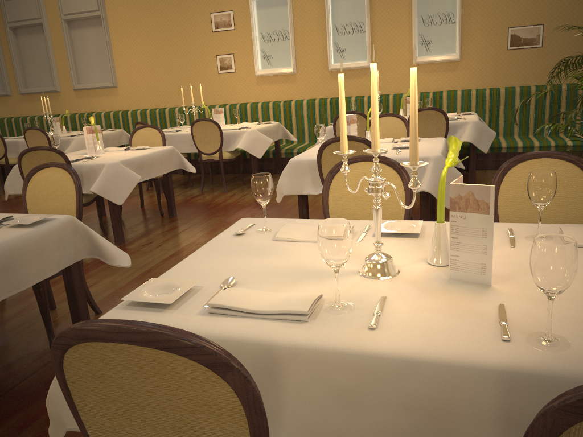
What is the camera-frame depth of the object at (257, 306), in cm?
133.0
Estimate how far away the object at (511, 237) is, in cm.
170.9
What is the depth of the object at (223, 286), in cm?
143.3
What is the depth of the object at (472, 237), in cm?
139.5
